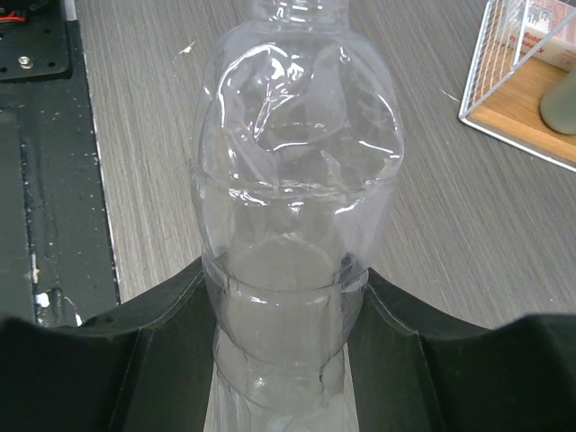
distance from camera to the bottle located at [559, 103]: 14 in
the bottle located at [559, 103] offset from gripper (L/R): 11 in right
